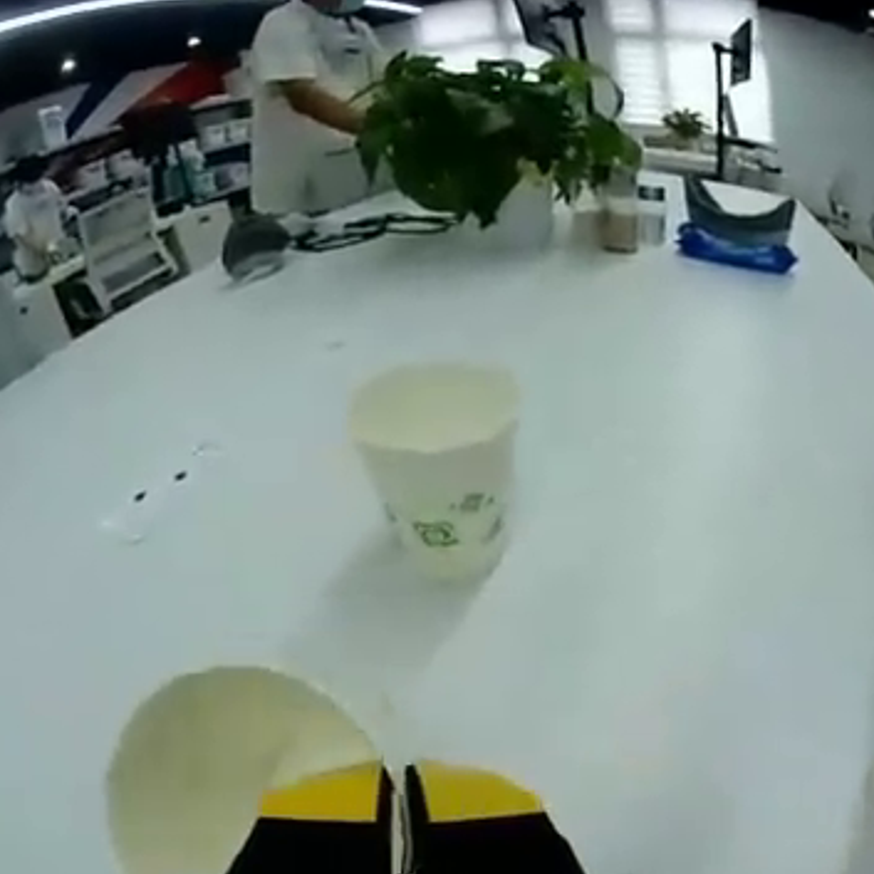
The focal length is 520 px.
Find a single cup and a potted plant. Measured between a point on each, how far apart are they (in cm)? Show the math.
Single cup: at (441, 461), depth ~ 19.2 cm
Potted plant: at (493, 137), depth ~ 49.2 cm
Offset in the image plane ~ 43.7 cm
Depth offset = 49.2 - 19.2 = 30.0 cm
Total distance = sqrt(offset in the image plane**2 + depth offset**2) = sqrt(43.7**2 + 30.0**2) = 53.0 cm
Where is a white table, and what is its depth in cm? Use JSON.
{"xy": [35, 642], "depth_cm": 25.7}
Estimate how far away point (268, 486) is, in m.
0.328
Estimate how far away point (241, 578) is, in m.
0.271
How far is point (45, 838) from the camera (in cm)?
16.6
